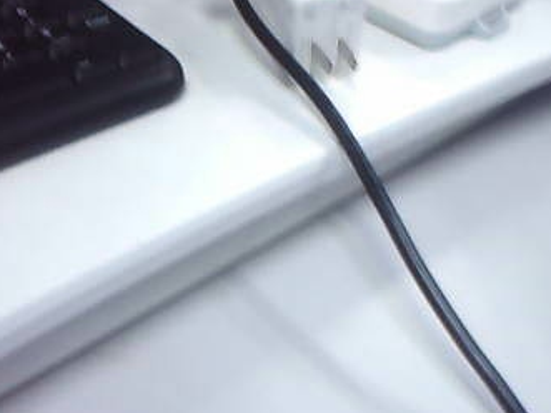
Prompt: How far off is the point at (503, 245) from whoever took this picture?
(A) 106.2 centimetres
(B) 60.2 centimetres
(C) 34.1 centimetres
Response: (C)

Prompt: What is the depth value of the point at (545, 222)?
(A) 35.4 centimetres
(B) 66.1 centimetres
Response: (A)

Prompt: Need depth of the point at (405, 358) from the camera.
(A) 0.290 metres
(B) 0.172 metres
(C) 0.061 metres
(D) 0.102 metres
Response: (A)

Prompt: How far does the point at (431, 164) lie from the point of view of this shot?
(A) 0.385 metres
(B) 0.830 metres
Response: (A)

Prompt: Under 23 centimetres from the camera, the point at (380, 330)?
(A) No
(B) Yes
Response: (A)

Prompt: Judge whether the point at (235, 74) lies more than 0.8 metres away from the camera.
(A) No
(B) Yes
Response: (A)

